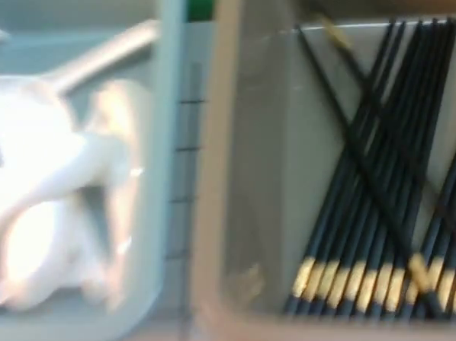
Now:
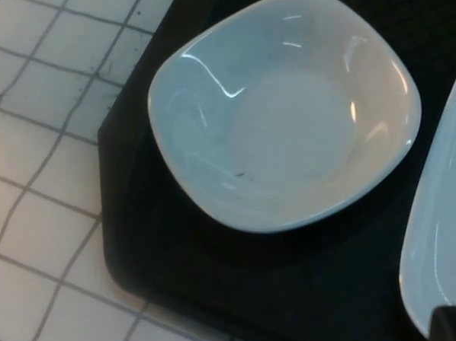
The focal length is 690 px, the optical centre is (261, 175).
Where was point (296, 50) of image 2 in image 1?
out of view
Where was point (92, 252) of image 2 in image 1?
out of view
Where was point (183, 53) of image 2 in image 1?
out of view
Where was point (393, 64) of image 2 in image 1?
out of view
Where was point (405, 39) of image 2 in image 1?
out of view
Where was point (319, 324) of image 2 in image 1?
out of view
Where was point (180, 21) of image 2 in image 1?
out of view
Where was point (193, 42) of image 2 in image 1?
out of view
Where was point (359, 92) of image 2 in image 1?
out of view
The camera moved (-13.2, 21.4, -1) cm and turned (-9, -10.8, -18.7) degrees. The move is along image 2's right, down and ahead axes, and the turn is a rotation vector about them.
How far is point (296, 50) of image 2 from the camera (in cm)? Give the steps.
Match in image 1: out of view, so can't triangulate
Depth by eye ~ 39.2 cm
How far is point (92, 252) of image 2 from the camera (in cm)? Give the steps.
Match in image 1: out of view, so can't triangulate
Depth by eye ~ 37.1 cm
